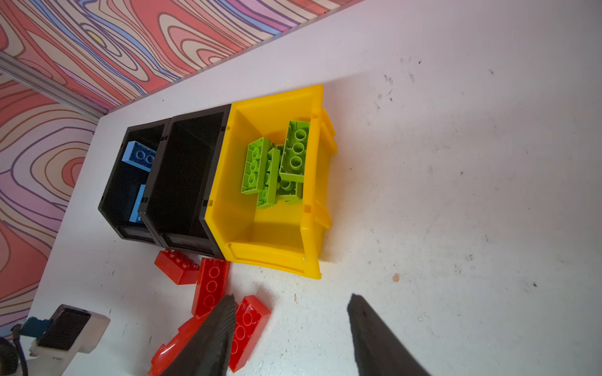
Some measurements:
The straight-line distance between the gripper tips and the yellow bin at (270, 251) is 0.13 metres.
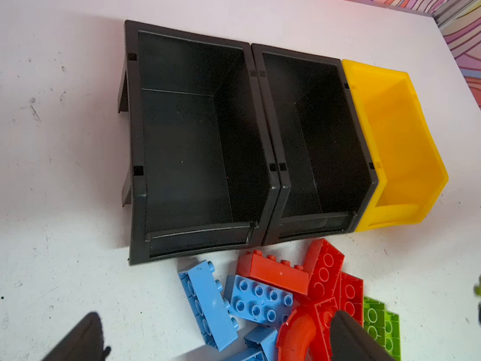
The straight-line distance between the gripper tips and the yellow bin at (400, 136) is 0.40 metres.
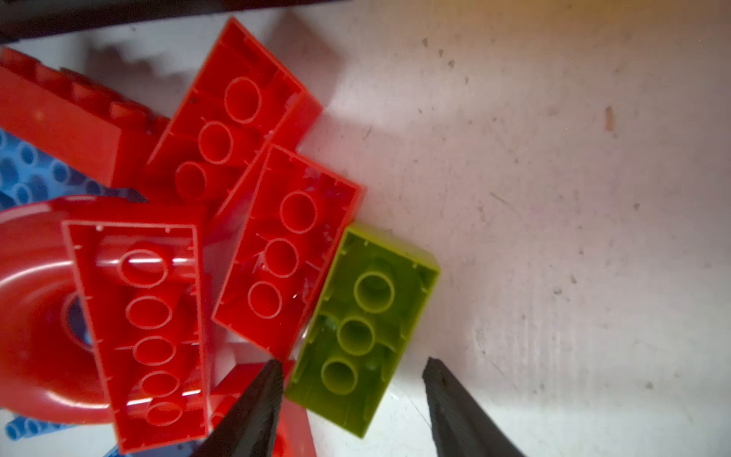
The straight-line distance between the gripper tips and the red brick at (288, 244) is 0.05 metres.
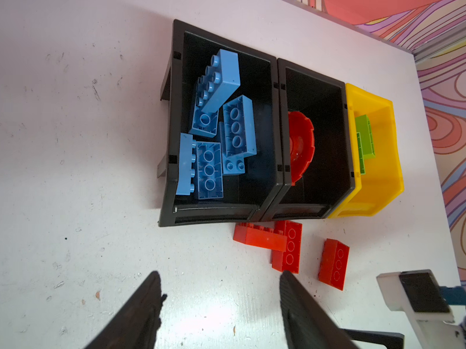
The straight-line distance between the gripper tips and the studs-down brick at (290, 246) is 0.21 metres.
